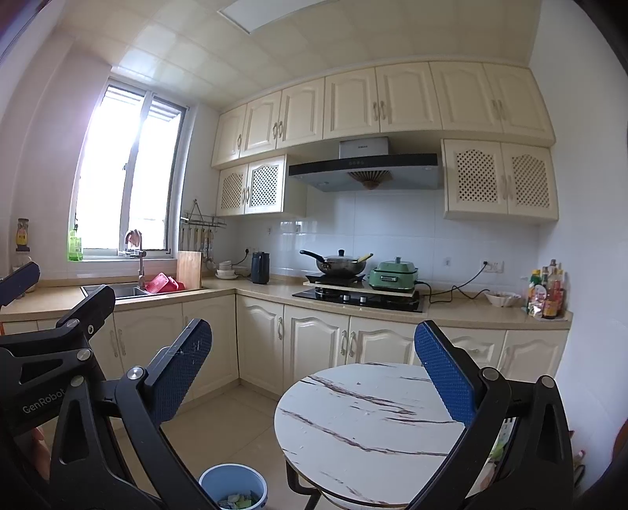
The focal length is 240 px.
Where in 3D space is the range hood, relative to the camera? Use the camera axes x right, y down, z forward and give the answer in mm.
(288, -462, 1217)

